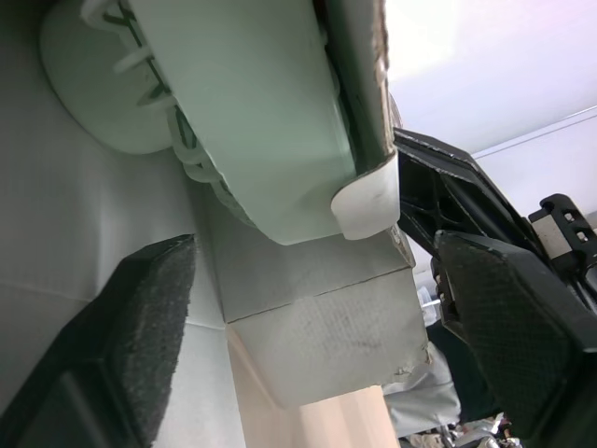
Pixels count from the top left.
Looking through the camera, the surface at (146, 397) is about 6.8cm away.
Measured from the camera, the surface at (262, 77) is 6.2cm away.
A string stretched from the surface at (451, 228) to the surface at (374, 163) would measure 6.1cm.
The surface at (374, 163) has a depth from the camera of 7.5cm.
